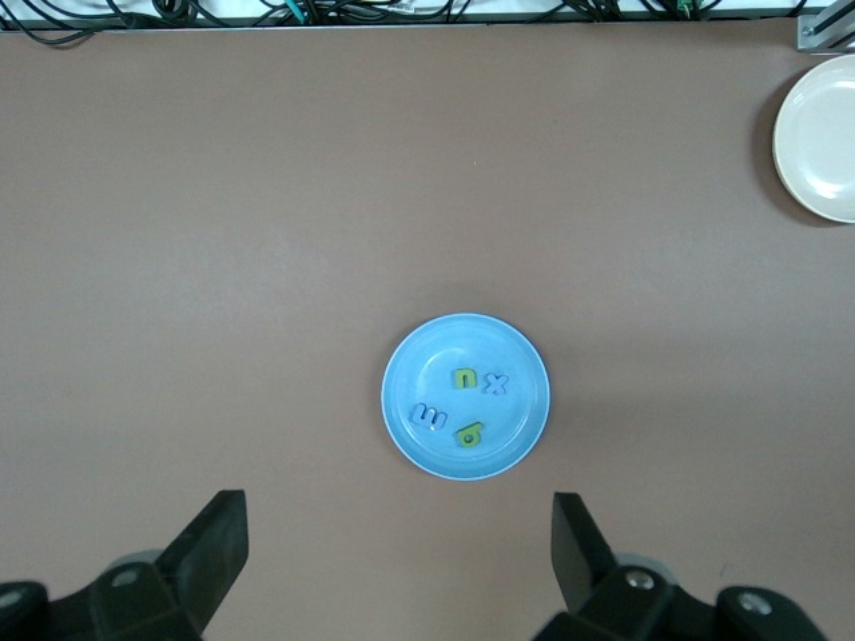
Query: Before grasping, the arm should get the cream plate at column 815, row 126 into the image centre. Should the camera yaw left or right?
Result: right
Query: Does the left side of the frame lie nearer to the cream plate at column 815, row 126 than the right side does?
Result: no
